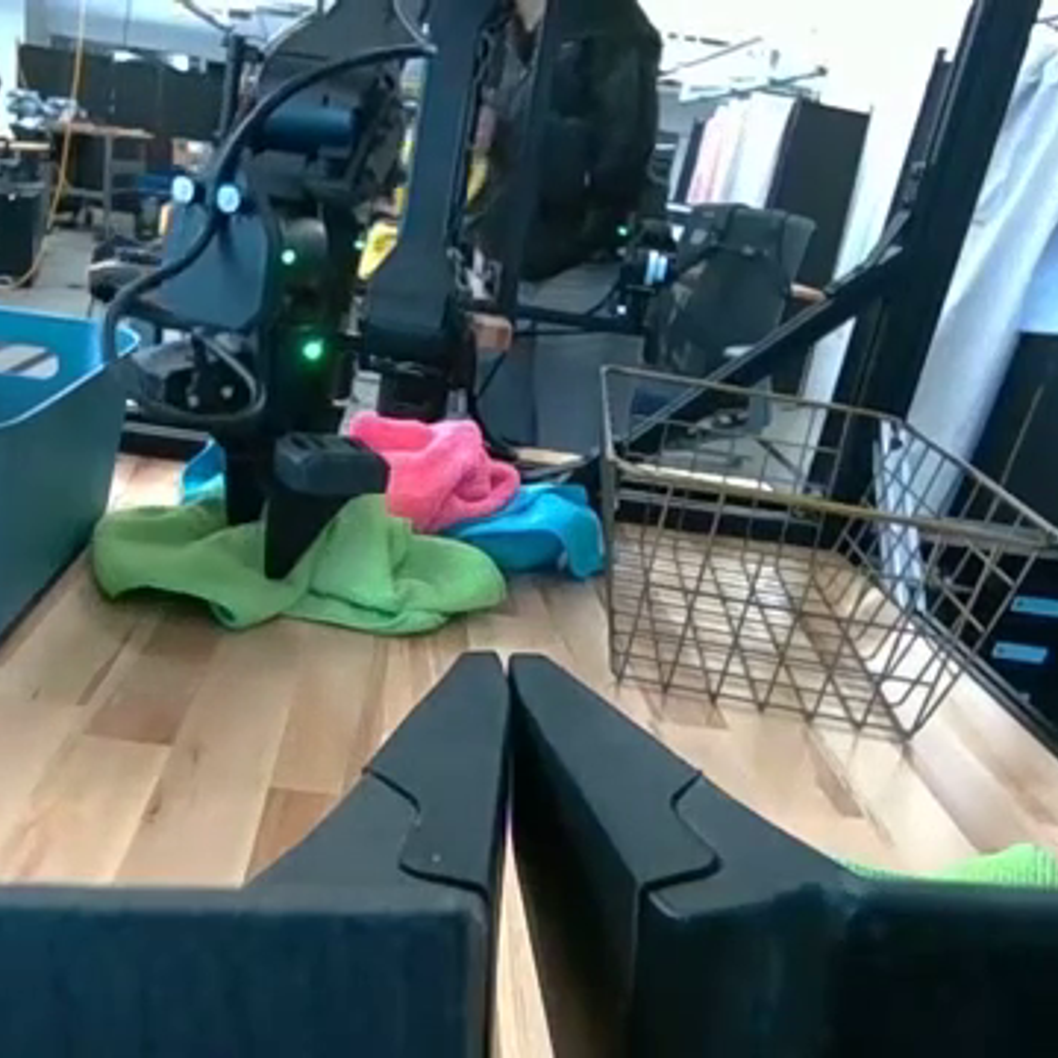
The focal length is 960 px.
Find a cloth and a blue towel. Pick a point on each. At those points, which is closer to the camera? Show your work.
Cloth: pixel (383, 583), depth ≈ 52.9 cm
Blue towel: pixel (542, 533), depth ≈ 62.1 cm
Depths: 52.9 < 62.1
Answer: cloth
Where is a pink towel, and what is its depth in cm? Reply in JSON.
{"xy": [451, 483], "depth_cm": 62.8}
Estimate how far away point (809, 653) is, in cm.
58.5
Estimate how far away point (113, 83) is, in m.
4.887
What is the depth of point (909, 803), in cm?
44.6
